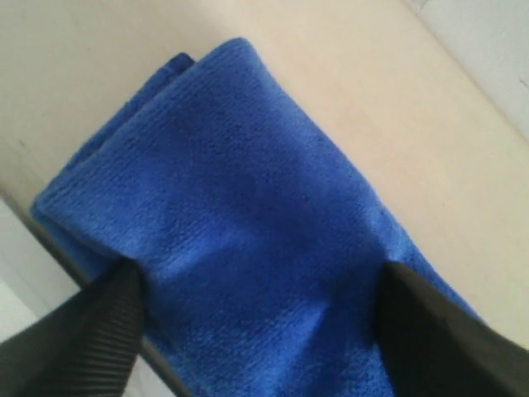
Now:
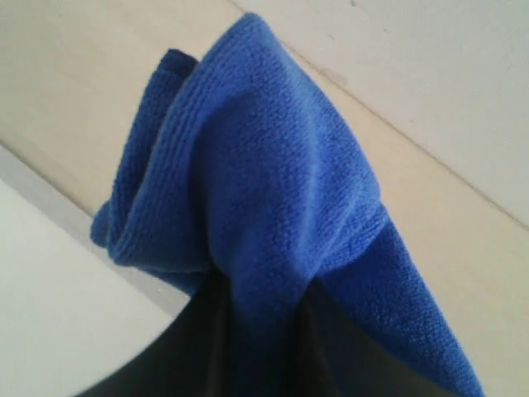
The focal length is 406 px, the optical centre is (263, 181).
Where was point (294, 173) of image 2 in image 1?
moved
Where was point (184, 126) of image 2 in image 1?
moved
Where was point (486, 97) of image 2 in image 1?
out of view
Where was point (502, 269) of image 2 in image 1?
out of view
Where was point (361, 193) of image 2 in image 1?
moved
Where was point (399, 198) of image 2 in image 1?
[484, 178]
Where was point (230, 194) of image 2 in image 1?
moved
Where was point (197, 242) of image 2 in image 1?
moved
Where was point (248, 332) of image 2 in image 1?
on the gripper
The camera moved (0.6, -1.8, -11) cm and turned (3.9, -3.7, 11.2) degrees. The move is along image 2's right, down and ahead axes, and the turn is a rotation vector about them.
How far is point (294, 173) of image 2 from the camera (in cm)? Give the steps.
Match in image 1: it moved, so can't triangulate
Estimated depth ≈ 10.6 cm
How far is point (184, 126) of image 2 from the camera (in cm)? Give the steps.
Match in image 1: it moved, so can't triangulate
Estimated depth ≈ 10.5 cm
